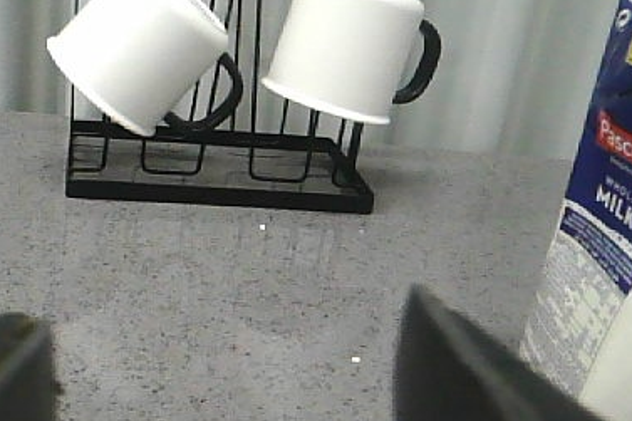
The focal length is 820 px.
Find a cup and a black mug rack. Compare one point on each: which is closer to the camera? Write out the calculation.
Cup: at (145, 37), depth ≈ 52.0 cm
Black mug rack: at (242, 163), depth ≈ 68.1 cm
Compare the depths: 52.0 < 68.1
Closer: cup
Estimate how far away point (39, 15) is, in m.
0.734
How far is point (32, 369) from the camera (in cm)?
9.7
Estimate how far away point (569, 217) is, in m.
0.381
